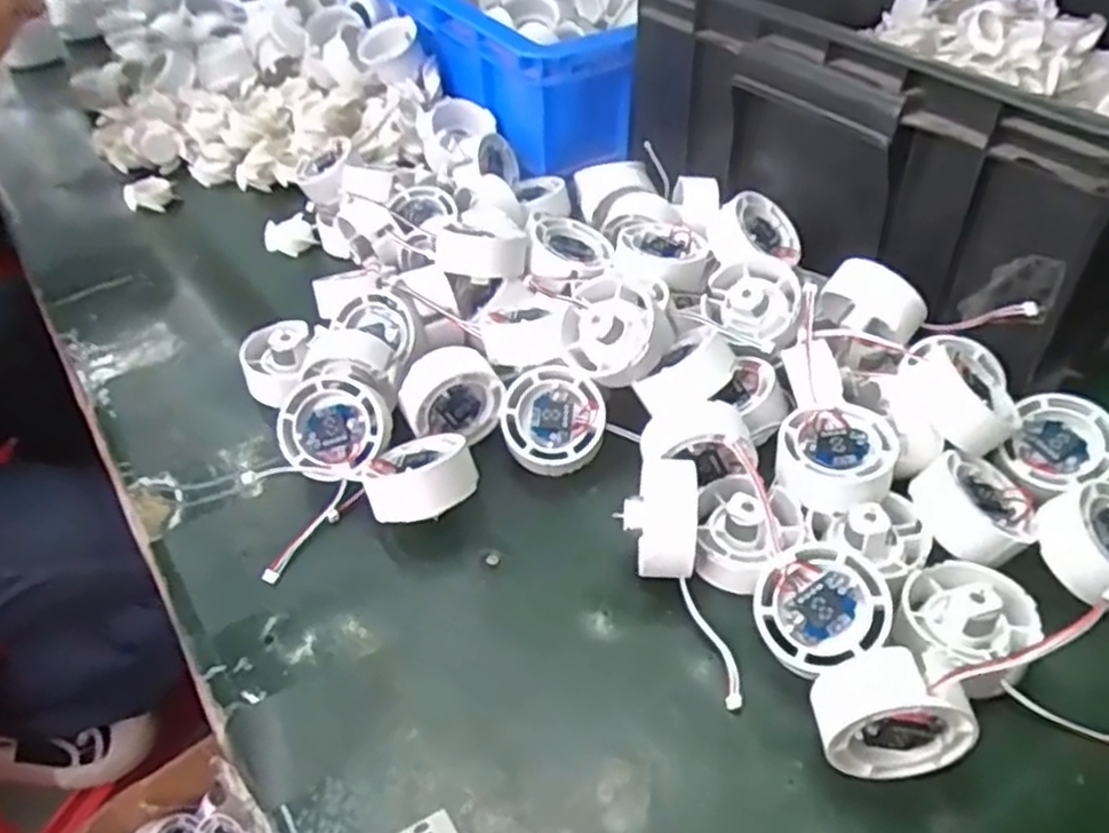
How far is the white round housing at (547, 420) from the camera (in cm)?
44.9
